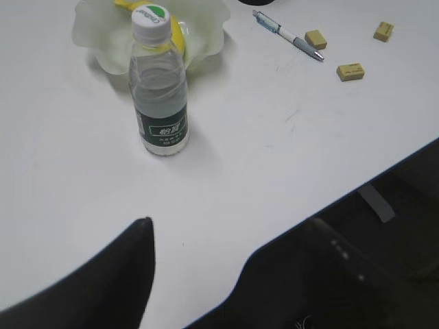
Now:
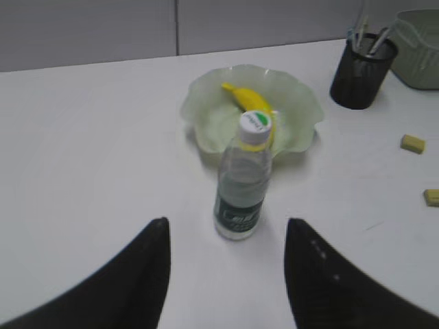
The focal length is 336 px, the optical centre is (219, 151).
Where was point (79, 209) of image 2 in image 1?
out of view
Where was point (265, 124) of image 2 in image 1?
[162, 16]
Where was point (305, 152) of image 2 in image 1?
[220, 57]
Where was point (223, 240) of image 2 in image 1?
[158, 159]
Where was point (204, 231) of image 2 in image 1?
[135, 156]
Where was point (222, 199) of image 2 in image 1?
[142, 115]
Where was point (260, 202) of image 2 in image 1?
[183, 108]
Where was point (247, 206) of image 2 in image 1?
[170, 115]
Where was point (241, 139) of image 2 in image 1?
[140, 39]
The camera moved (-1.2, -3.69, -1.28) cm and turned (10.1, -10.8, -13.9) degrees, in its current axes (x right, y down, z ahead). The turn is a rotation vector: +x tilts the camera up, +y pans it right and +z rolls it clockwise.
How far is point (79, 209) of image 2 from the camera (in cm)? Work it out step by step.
Match in image 1: out of view, so can't triangulate
Depth ≈ 43.5 cm
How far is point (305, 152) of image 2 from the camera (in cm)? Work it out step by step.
Match in image 1: (220, 57)
Lens distortion: small
With the camera's turn undone = (220, 57) rotated by (-10.1, 10.8, 13.9) degrees = (298, 127)
Disparity in y = 127 − 152 = -25 px
Pixels from centre = 127 − 151 = -24 px
Depth = (focal length × move down − pixels from centre × move ahead) ÷ disparity = (336 × (-3.69) − (-24) × (-1.28)) ÷ (-25) = (-1239.84 − 30.72) ÷ (-25) = -1270.56 ÷ (-25) = 50.8 cm
